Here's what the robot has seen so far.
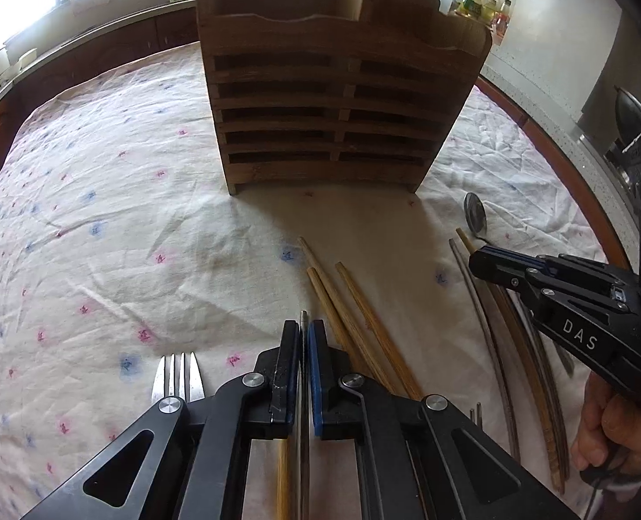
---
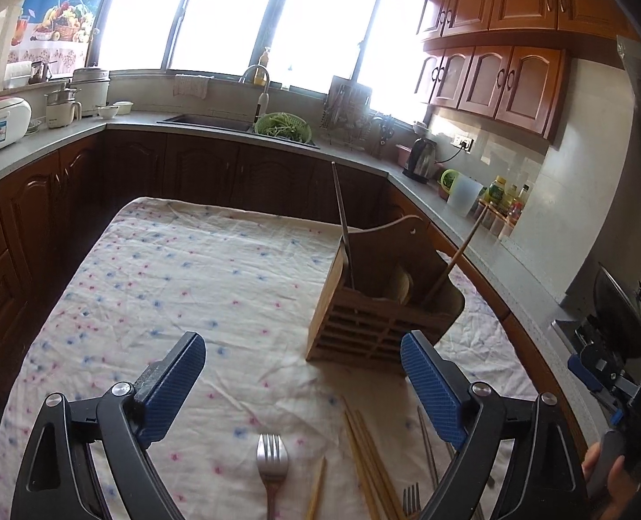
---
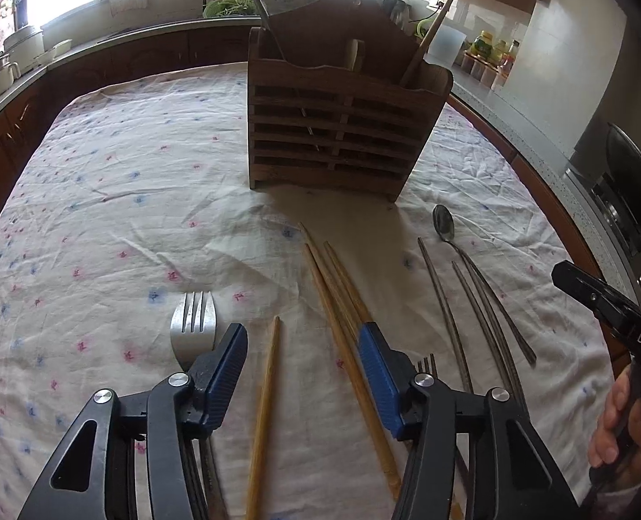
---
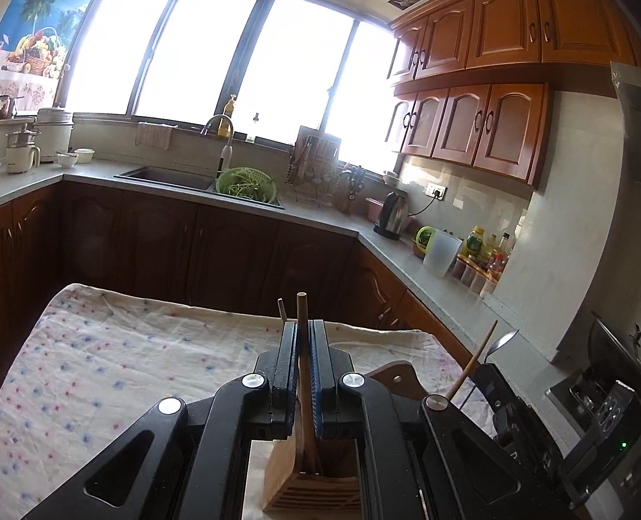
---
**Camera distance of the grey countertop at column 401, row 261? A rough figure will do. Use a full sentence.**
Measured from the camera, the grey countertop at column 401, row 261 is 1.00 metres away.

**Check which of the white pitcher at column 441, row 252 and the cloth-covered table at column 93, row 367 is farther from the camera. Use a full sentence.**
In terms of distance to the camera, between the white pitcher at column 441, row 252 and the cloth-covered table at column 93, row 367 the larger belongs to the white pitcher.

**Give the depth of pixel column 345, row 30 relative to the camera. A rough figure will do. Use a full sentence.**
Pixel column 345, row 30 appears at a camera distance of 1.44 metres.

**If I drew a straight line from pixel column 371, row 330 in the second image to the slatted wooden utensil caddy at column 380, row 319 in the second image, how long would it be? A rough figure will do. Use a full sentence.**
The straight-line distance between pixel column 371, row 330 in the second image and the slatted wooden utensil caddy at column 380, row 319 in the second image is 0.02 metres.

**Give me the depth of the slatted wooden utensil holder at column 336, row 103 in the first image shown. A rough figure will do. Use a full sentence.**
Measured from the camera, the slatted wooden utensil holder at column 336, row 103 in the first image shown is 0.13 metres away.

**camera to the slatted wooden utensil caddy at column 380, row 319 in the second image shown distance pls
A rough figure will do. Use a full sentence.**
Measured from the camera, the slatted wooden utensil caddy at column 380, row 319 in the second image shown is 0.27 metres away.

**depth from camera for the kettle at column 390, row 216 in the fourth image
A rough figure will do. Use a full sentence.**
The z-distance from the camera to the kettle at column 390, row 216 in the fourth image is 1.32 metres.

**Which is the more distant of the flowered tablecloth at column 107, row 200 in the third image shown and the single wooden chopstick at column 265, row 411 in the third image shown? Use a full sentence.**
Of the two, the flowered tablecloth at column 107, row 200 in the third image shown and the single wooden chopstick at column 265, row 411 in the third image shown, the farther is the flowered tablecloth.

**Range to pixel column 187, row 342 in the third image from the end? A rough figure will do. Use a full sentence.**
From where the picture was taken, pixel column 187, row 342 in the third image from the end is about 0.09 metres away.

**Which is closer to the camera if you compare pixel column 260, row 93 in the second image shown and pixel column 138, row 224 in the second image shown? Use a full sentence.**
Depth-wise, of pixel column 260, row 93 in the second image shown and pixel column 138, row 224 in the second image shown, the nearer is pixel column 138, row 224 in the second image shown.

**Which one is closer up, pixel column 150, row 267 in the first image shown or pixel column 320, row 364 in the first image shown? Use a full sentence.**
The nearer to the camera, of pixel column 150, row 267 in the first image shown and pixel column 320, row 364 in the first image shown, is pixel column 320, row 364 in the first image shown.

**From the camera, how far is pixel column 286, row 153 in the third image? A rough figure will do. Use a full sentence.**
From where the picture was taken, pixel column 286, row 153 in the third image is about 0.20 metres away.

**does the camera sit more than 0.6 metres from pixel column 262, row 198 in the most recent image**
yes

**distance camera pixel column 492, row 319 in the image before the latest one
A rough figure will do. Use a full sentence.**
Along the camera's viewing axis, pixel column 492, row 319 in the image before the latest one is 0.20 metres out.

